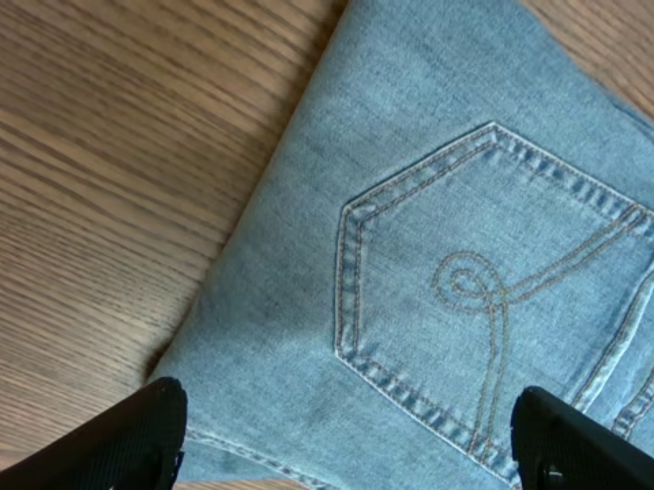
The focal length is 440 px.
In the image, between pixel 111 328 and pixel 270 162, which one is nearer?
pixel 270 162

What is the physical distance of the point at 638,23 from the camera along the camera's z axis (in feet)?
0.637

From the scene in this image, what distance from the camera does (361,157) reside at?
19.2cm

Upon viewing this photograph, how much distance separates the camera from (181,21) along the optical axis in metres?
0.181

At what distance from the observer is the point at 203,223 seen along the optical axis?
0.682 feet

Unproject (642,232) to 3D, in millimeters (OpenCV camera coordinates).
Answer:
(160, -7, 213)

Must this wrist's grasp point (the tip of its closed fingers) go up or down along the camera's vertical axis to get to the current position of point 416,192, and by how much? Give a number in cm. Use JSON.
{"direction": "up", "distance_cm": 5.7}

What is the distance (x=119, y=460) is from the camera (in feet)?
0.243

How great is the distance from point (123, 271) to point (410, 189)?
0.455 feet

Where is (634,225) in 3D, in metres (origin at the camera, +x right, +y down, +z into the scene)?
(0.155, -0.010, 0.212)

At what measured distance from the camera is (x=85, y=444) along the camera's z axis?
0.225 ft

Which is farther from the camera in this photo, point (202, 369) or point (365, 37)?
point (202, 369)

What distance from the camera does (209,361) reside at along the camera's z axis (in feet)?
0.670

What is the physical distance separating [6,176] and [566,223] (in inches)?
10.01

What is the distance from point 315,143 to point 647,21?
164 millimetres

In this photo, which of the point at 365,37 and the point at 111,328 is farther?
the point at 111,328

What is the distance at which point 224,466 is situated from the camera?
0.724 feet

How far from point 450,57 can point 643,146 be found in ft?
0.358

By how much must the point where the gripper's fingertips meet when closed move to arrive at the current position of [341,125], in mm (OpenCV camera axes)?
(2, -85, 94)

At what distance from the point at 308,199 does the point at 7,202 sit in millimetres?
131

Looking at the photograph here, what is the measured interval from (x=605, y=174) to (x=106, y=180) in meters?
0.232

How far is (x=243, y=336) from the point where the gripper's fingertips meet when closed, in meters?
0.115

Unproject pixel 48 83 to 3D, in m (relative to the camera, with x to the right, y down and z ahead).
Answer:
(-0.113, -0.065, 0.185)

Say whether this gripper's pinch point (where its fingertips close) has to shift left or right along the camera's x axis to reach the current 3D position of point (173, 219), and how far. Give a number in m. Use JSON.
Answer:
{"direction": "left", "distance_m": 0.074}

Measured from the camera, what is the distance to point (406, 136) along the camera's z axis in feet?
0.631
